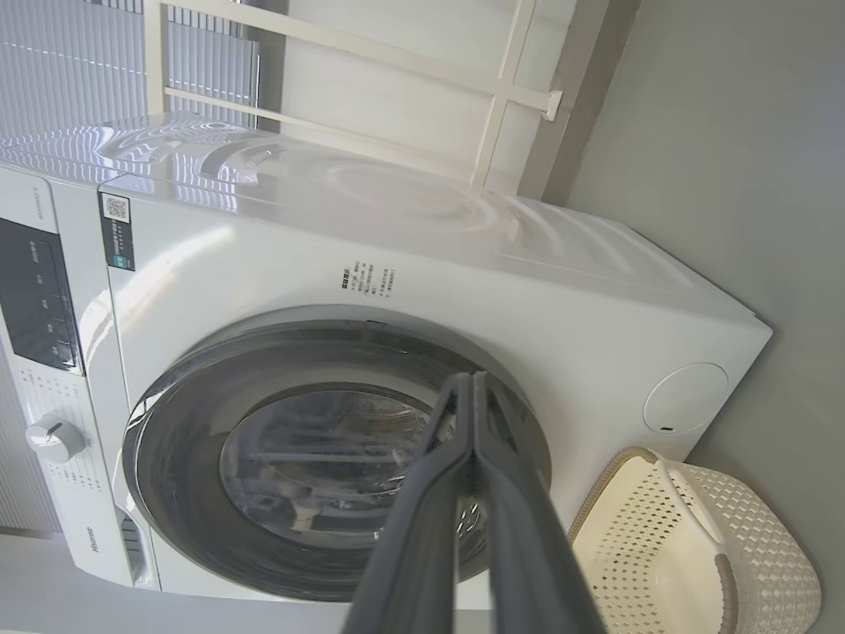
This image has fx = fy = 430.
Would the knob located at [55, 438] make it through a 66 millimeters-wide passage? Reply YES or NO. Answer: YES
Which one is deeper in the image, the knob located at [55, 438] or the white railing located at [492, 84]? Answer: That's the white railing.
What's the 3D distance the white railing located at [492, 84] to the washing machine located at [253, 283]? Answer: Best guess: 912 millimeters.
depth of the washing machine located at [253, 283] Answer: 388 millimeters or so.
